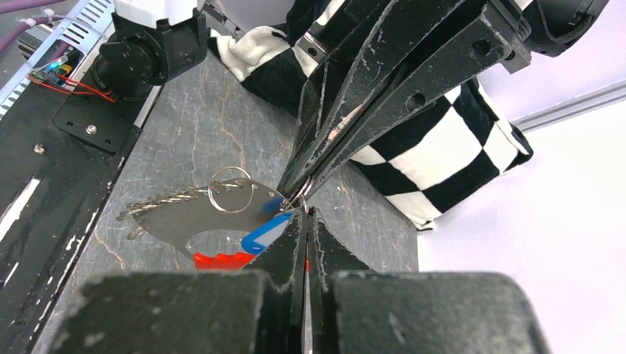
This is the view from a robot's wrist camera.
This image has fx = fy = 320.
the spot at pixel column 599, row 312 vs the spot at pixel column 139, row 332 farther: The spot at pixel column 599, row 312.
further back: the spot at pixel column 276, row 124 or the spot at pixel column 156, row 32: The spot at pixel column 276, row 124.
estimated depth of the spot at pixel column 370, row 87: 0.144 m.
d(the spot at pixel column 156, row 32, the spot at pixel column 370, row 87): 0.253 m.
